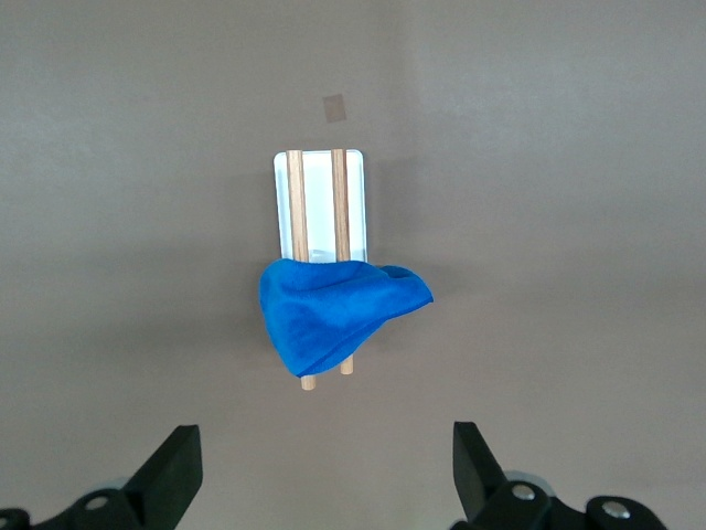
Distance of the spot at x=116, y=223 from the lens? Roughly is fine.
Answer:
Somewhere near 514 mm.
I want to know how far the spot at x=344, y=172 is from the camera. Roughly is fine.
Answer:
Somewhere near 415 mm.
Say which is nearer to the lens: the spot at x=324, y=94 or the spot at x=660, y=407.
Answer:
The spot at x=324, y=94 is closer.
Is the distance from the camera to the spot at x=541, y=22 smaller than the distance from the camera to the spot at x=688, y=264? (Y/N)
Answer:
Y.
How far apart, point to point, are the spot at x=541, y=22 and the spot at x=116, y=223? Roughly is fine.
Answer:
About 556 mm.
